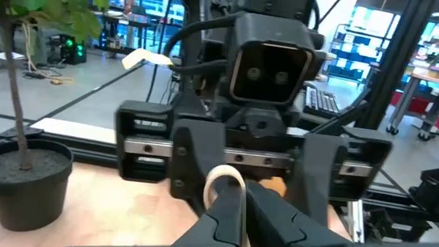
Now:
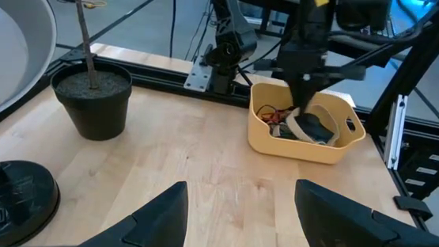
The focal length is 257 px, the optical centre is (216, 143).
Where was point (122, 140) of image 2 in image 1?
[54, 229]
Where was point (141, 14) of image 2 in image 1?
[109, 91]
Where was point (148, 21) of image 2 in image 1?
[114, 97]
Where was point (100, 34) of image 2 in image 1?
[60, 109]
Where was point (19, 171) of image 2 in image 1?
out of view
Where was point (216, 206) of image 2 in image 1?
out of view
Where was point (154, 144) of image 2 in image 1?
[96, 231]
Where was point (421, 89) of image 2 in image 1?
hidden
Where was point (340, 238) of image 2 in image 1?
on the gripper
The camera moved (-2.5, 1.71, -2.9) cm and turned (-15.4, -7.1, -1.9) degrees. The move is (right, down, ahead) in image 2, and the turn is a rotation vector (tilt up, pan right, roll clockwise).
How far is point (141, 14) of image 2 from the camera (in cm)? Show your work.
In image 1: (109, 91)
Lens distortion: small
With the camera's turn undone = (109, 91) rotated by (15.4, 7.1, 1.9) degrees = (140, 14)
Parallax in x = 140 - 141 = -1 px, too small to triangulate
Depth by eye ≈ 343.9 cm
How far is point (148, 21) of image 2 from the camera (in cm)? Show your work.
In image 1: (114, 97)
Lens distortion: small
With the camera's turn undone = (114, 97) rotated by (15.4, 7.1, 1.9) degrees = (145, 21)
Parallax in x = 145 - 148 = -3 px, too small to triangulate
Depth by eye ≈ 329.3 cm
